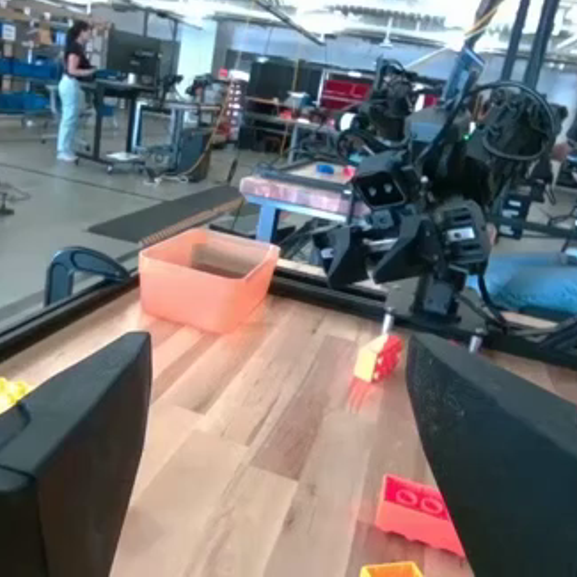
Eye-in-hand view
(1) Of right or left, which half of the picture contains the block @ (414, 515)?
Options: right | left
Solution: right
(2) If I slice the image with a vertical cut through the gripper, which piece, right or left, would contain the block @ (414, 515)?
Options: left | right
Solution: right
